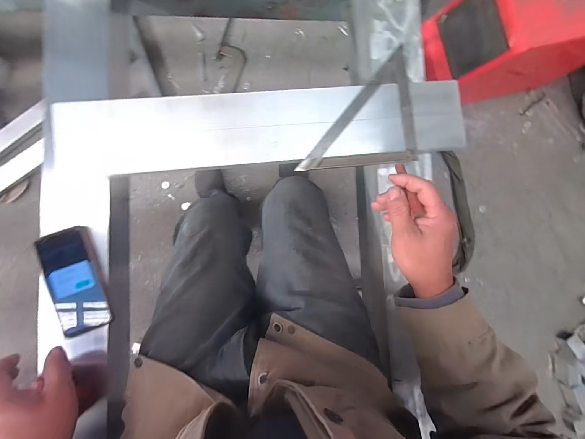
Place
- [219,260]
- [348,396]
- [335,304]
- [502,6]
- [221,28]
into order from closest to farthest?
[348,396]
[335,304]
[219,260]
[502,6]
[221,28]

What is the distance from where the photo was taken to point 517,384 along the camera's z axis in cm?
29.9

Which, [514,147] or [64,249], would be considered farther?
[514,147]

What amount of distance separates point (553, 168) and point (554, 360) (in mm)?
800

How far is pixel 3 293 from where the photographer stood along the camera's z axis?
959 millimetres

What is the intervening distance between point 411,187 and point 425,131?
0.20 meters

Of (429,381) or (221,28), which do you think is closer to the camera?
(429,381)

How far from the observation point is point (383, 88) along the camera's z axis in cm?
45.7

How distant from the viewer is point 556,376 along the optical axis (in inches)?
42.69

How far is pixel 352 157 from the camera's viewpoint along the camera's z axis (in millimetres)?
455

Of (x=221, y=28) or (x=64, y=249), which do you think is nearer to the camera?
(x=64, y=249)

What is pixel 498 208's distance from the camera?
110.4 cm

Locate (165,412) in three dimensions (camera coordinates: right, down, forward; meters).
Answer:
(-0.158, 0.240, 0.332)

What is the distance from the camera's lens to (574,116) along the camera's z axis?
1.12 metres

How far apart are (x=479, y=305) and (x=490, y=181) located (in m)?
0.50

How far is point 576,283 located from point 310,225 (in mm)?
1380

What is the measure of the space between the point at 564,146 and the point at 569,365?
90.1 centimetres

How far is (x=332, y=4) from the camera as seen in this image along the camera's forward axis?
1.950 feet

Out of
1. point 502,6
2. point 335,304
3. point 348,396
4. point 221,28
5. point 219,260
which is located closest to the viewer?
point 348,396

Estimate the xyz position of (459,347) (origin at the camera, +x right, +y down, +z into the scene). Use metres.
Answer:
(0.192, 0.148, 0.306)

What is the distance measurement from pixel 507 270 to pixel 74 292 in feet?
4.72

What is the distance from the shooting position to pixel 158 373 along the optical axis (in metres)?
0.35

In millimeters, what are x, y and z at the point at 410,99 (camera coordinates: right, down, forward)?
(206, -209, 463)
